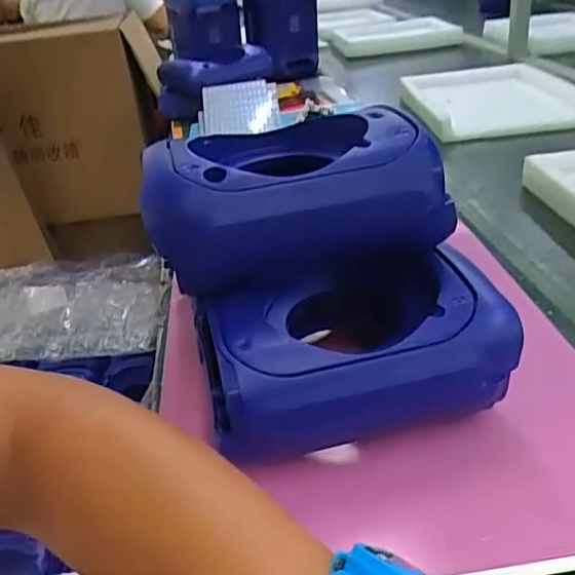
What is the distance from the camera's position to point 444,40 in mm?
2468

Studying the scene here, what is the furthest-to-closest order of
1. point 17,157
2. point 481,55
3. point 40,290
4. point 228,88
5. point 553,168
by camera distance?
point 481,55 → point 17,157 → point 40,290 → point 228,88 → point 553,168

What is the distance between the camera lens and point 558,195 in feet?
2.801

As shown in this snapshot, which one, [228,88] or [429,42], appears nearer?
[228,88]

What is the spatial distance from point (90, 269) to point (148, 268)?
0.644ft

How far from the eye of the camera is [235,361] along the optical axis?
41.7 cm

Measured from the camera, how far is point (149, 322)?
1.553m

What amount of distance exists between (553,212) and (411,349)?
55.4cm

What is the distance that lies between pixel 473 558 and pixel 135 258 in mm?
1596

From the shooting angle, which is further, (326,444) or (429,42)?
(429,42)

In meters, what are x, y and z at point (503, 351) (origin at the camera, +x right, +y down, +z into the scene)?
(0.160, 0.047, 0.450)

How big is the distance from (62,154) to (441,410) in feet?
5.581

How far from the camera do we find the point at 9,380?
310 millimetres

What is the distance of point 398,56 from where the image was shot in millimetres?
2480

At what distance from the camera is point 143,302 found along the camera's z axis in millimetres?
1633

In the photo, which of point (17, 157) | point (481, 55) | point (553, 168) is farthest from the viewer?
point (481, 55)

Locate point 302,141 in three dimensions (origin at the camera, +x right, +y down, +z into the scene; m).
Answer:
(0.014, -0.136, 0.566)

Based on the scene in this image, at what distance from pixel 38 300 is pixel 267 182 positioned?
4.741 feet

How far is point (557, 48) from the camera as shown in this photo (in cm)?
183.2

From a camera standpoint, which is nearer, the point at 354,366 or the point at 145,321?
the point at 354,366

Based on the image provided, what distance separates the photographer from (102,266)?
6.386 feet

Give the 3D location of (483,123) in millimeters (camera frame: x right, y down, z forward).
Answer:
(506, -423, 1577)

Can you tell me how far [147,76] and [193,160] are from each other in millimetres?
1636
